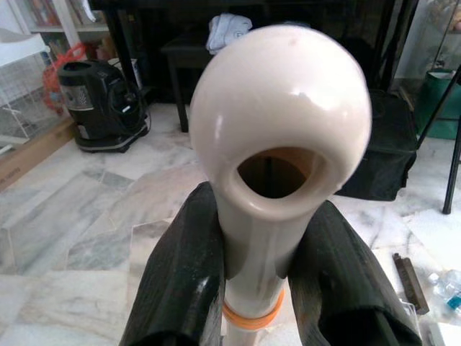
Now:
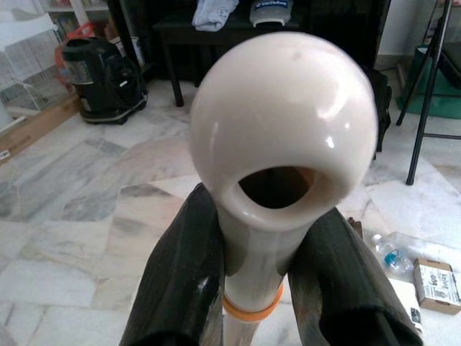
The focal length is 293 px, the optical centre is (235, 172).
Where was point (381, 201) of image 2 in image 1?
[422, 233]
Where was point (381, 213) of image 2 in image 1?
[426, 247]
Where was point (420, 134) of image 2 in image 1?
[456, 160]
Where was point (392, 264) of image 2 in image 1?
[458, 307]
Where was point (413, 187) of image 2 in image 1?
[451, 216]
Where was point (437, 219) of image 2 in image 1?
out of view
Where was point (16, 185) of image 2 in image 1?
[6, 228]
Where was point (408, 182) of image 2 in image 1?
[444, 211]
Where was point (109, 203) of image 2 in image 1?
[123, 246]
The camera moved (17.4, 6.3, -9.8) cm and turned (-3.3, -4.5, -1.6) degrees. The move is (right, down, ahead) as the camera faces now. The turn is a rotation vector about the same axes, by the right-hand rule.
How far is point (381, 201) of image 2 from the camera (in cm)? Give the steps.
Same point in image 1: (422, 233)
Lens distortion: small
With the camera's turn undone = (422, 233) rotated by (3.3, 4.5, 1.6) degrees = (452, 224)
Shift in x = 452 - 381 = 71 px
Pixels from centre = 452 - 235 = 217 px
Depth = (focal length * move right - pixels from centre * move ahead) / shift = (293 * 17.4 - 217 * (-9.8)) / 71 = (5098.2 - (-2126.6)) / 71 = 7224.8 / 71 = 101.8 cm
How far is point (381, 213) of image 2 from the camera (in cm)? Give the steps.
Same point in image 1: (426, 247)
Lens distortion: small
With the camera's turn undone = (426, 247) rotated by (3.3, 4.5, 1.6) degrees = (456, 239)
Shift in x = 456 - 381 = 75 px
Pixels from centre = 456 - 235 = 221 px
Depth = (focal length * move right - pixels from centre * move ahead) / shift = (293 * 17.4 - 221 * (-9.8)) / 75 = (5098.2 - (-2165.8)) / 75 = 7264 / 75 = 96.9 cm
